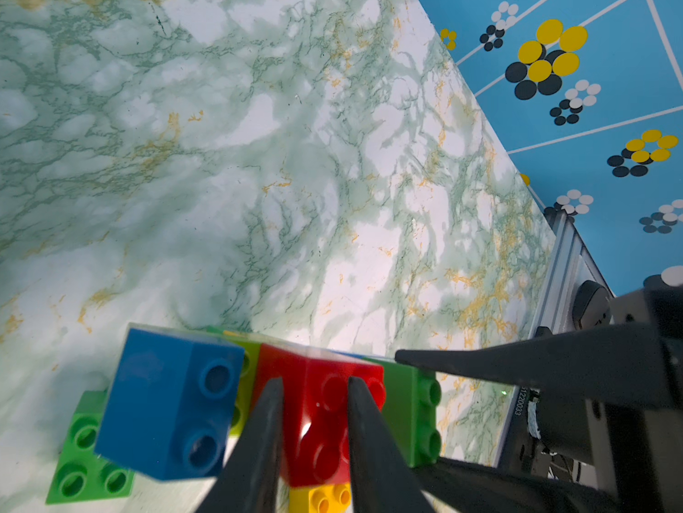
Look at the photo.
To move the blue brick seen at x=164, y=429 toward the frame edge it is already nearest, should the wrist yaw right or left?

Right

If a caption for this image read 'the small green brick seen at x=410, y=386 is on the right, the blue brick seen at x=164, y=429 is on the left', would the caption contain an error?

No

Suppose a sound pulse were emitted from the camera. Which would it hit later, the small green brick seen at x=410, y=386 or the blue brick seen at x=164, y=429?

The small green brick

